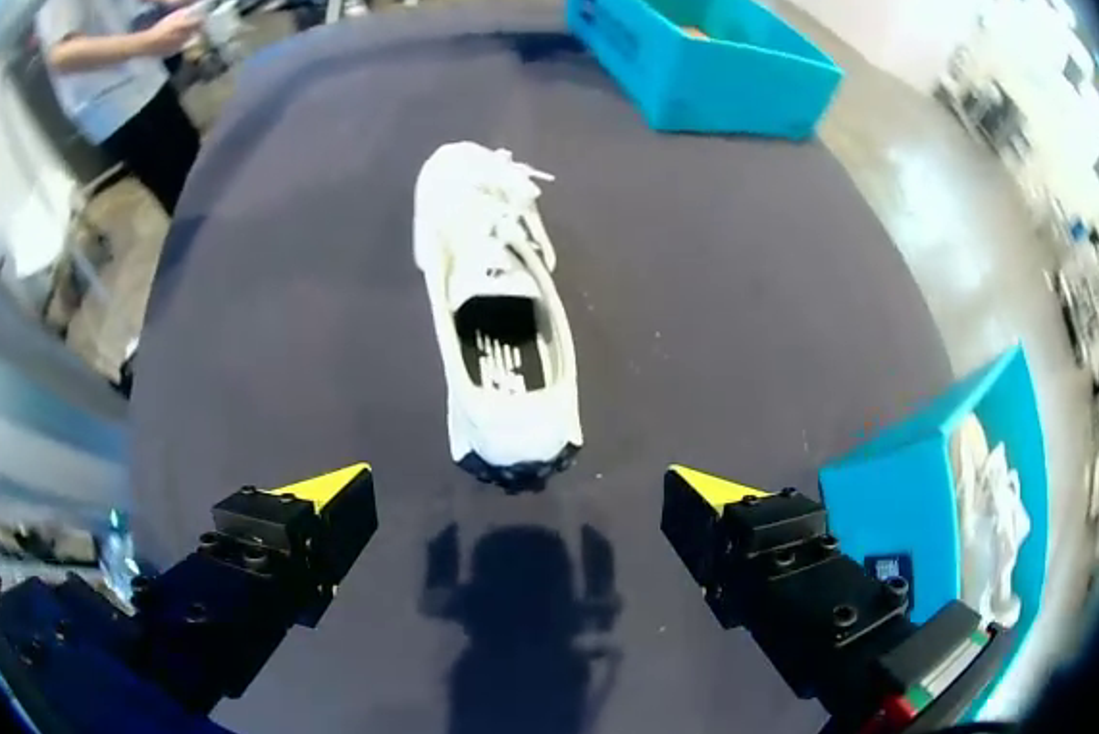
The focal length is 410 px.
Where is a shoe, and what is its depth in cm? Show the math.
Position in the image: (484, 251)
Edge pixels: (433, 323), (560, 306)
Size in pixels = √((560 − 433)² + (323 − 306)²) = 128 px
Real size ≈ 7.4 cm
Distance from the camera = focal length × real size ÷ size in pixels = 410 × 7.4 ÷ 128 = 23.7 cm
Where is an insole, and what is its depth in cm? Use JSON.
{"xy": [497, 328], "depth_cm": 28.0}
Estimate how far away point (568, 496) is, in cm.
26.6
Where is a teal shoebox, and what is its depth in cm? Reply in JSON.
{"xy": [707, 62], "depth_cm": 34.2}
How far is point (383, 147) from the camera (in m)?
0.419
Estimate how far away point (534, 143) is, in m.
0.420
